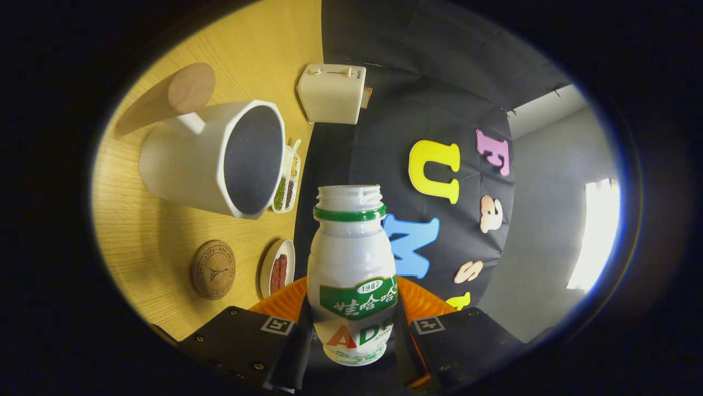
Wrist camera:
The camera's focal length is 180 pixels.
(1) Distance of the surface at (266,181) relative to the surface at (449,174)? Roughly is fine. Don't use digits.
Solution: Nine hundred thirty-one millimetres
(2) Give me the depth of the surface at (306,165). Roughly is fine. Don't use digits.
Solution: Seven hundred sixty-seven millimetres
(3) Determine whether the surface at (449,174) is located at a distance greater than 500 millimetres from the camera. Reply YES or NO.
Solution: YES
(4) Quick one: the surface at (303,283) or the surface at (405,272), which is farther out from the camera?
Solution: The surface at (405,272)
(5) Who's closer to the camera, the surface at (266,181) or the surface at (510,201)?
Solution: The surface at (266,181)
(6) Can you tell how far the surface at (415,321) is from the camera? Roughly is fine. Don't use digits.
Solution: Sixty-seven millimetres
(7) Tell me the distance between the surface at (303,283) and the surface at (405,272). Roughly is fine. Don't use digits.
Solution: Seven hundred ninety-four millimetres
